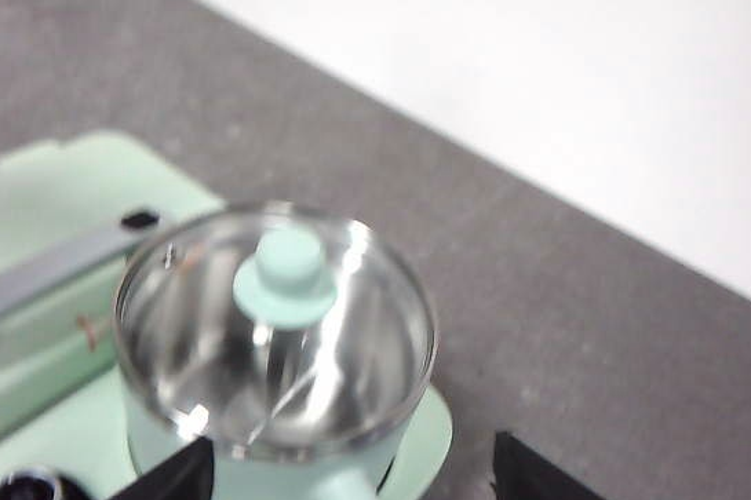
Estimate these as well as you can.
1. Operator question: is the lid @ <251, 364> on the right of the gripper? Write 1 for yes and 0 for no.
0
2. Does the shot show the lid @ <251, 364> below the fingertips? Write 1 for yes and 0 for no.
0
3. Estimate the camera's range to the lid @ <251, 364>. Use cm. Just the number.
34.7
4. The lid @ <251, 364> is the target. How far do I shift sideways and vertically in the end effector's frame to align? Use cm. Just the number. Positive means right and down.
[-5.7, 8.4]
